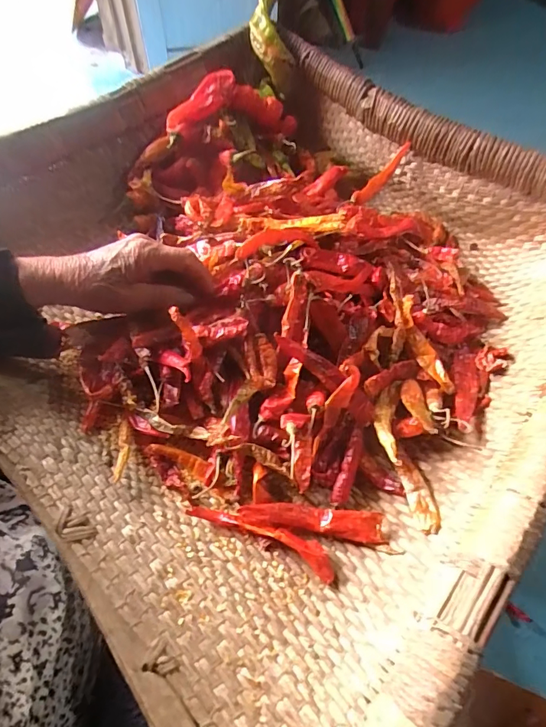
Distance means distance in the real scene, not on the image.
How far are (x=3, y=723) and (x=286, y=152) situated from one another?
22.98 inches

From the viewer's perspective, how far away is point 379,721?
25.5cm

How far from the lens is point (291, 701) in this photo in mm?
282

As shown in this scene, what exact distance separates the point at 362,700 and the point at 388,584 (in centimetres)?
7.3

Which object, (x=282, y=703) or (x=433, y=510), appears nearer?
(x=282, y=703)

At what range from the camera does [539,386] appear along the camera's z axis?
366 millimetres

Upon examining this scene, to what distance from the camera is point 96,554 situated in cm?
32.3

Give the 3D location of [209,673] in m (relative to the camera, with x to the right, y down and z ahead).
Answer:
(-0.042, 0.204, 0.292)

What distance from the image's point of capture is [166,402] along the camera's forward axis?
1.268ft

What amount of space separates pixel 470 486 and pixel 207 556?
20.9cm

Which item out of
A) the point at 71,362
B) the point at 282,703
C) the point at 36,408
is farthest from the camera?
the point at 71,362

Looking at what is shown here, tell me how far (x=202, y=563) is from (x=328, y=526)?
0.326 ft

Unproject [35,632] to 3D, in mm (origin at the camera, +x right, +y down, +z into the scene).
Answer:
(-158, 179, 295)

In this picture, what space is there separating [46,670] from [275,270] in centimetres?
36.0

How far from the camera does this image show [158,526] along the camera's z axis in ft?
1.14

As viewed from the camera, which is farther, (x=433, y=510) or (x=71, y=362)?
(x=71, y=362)

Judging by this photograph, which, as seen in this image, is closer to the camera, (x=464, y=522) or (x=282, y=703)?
(x=282, y=703)

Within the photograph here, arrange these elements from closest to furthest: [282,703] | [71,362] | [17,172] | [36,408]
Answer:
[282,703] < [36,408] < [71,362] < [17,172]

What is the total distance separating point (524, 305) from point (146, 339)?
0.38 m

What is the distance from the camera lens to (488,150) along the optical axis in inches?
18.40

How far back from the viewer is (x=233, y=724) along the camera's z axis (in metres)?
0.28

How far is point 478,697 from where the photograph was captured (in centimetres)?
54.2

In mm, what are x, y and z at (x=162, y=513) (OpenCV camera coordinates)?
(-89, 120, 355)
